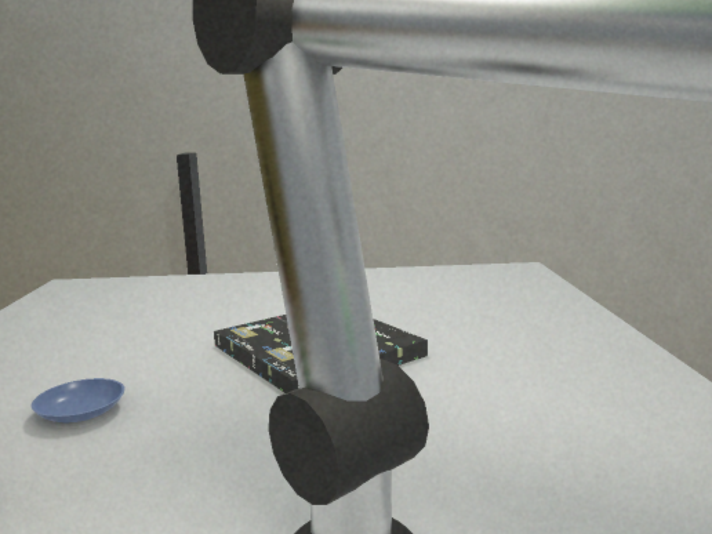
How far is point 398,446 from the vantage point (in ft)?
1.25

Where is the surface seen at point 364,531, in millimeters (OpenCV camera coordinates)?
(6, 167, 387)

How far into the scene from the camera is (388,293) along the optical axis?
1.15 m

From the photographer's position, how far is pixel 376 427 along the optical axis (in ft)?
1.21

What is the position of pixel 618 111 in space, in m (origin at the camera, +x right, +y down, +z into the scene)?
(1.091, -0.646, 2.619)

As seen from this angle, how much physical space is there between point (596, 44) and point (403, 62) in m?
0.10

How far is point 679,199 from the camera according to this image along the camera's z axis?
8.647 ft

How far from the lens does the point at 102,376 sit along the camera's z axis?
80.3cm

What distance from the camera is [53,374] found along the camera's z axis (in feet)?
2.66

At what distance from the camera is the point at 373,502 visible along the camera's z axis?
386 millimetres

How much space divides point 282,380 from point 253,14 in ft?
1.60

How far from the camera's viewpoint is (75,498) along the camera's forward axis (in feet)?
1.77

